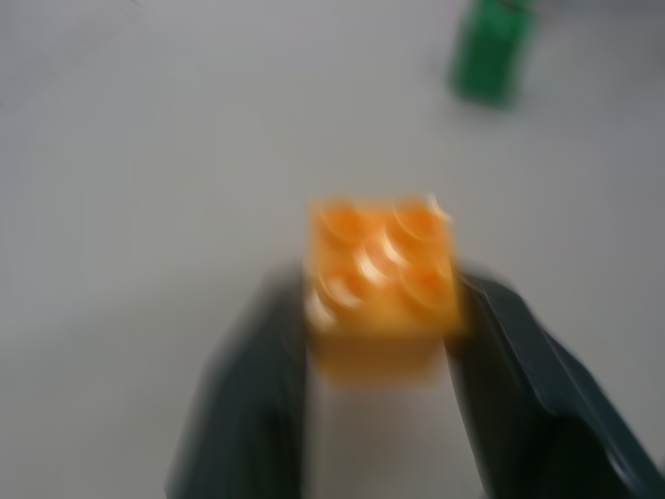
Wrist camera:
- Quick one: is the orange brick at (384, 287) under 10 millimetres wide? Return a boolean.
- False
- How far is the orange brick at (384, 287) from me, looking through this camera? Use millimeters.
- 85 millimetres.
